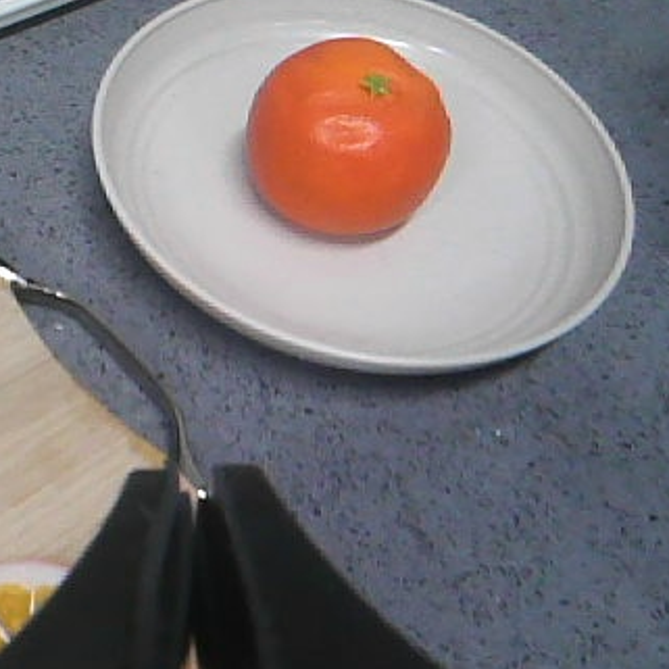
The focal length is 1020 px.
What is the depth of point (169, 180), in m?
0.385
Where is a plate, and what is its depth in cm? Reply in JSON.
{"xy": [513, 251], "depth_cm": 38.5}
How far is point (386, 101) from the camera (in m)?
0.346
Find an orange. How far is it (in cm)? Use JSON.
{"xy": [347, 124], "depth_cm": 34.3}
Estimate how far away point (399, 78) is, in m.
0.353
